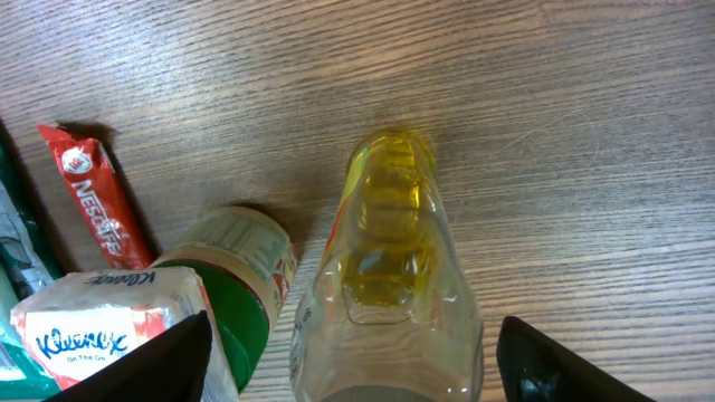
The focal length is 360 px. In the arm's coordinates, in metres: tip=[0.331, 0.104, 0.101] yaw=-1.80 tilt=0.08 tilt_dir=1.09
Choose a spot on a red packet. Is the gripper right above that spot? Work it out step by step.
Red packet: at (83, 162)
Where the gripper would land: (371, 182)
Offset right in the image ≈ -0.160 m
Offset up in the image ≈ 0.009 m
Image right, in the arm's axes = (cos(yaw), sin(yaw)) = (cos(-1.80), sin(-1.80)) = (-0.227, -0.974)
Image up, in the arm's axes = (-sin(yaw), cos(yaw)) = (0.974, -0.227)
Move = offset right · image right + offset up · image up = -0.160 · (-0.227, -0.974) + 0.009 · (0.974, -0.227) = (0.045, 0.154) m
Target = tip + move = (0.331, 0.104) + (0.045, 0.154) = (0.376, 0.258) m
Length of the move = √(0.045² + 0.154²) = 0.160 m
Lined up (within 0.02 m)? 0.160 ≥ 0.02, so no
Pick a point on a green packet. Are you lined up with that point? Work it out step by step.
Green packet: at (30, 271)
Where the gripper would land: (371, 182)
Offset right in the image ≈ -0.217 m
Offset up in the image ≈ -0.065 m
Image right, in the arm's axes = (cos(yaw), sin(yaw)) = (cos(-1.80), sin(-1.80)) = (-0.227, -0.974)
Image up, in the arm's axes = (-sin(yaw), cos(yaw)) = (0.974, -0.227)
Move = offset right · image right + offset up · image up = -0.217 · (-0.227, -0.974) + (-0.065) · (0.974, -0.227) = (-0.014, 0.226) m
Target = tip + move = (0.331, 0.104) + (-0.014, 0.226) = (0.317, 0.330) m
Length of the move = √((-0.014)² + 0.226²) = 0.226 m
Lined up (within 0.02 m)? 0.226 ≥ 0.02, so no
